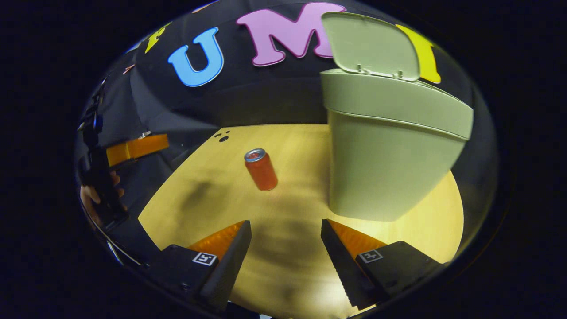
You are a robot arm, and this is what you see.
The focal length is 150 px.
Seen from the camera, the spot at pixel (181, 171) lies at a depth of 22.3 in.
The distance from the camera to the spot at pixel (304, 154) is 17.9 in.
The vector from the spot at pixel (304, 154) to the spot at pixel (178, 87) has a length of 27.9 in.
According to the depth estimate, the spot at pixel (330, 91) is 4.6 in from the camera.
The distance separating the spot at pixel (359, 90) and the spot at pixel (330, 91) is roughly 1.2 in.
